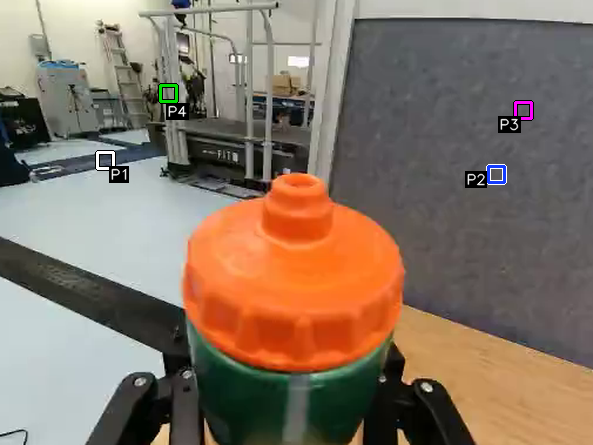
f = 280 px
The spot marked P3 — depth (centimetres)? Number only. 41.8
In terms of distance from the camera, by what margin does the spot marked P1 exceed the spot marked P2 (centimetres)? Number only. 349.8
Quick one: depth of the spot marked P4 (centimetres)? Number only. 280.3
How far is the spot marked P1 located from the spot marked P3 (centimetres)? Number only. 471.5
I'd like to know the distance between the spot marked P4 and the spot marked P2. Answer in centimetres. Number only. 304.8
